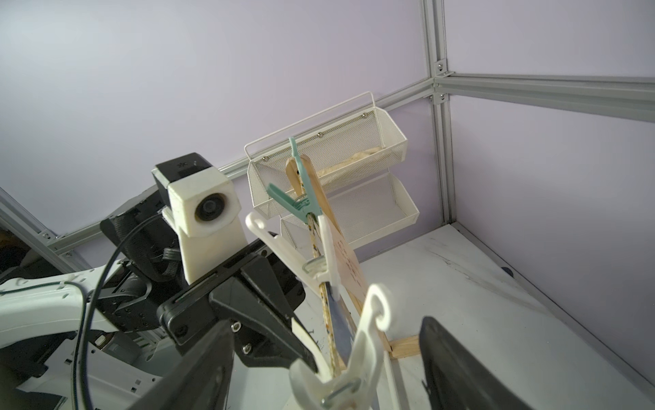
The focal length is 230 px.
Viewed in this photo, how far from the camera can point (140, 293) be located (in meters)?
0.218

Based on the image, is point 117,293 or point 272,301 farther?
point 117,293

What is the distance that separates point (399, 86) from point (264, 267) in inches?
21.02

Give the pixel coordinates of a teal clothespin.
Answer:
(298, 202)

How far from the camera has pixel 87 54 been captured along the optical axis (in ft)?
1.423

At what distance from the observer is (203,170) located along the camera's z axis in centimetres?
13.9

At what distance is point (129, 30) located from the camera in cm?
43.0

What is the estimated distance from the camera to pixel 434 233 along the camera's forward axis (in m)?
0.704

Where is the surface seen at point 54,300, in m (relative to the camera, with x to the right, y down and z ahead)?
(-0.281, 0.099, 0.239)

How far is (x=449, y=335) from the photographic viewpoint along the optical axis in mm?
80

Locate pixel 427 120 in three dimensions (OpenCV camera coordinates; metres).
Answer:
(0.273, -0.194, 0.602)

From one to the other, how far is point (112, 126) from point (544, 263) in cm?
93.7

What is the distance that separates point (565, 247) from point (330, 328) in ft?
1.668

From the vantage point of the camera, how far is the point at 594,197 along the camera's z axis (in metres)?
0.332

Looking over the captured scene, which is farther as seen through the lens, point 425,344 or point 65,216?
point 65,216

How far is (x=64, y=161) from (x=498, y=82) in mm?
884

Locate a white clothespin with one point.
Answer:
[362,351]

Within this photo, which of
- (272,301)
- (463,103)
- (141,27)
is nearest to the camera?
(272,301)

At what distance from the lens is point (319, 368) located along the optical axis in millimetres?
126
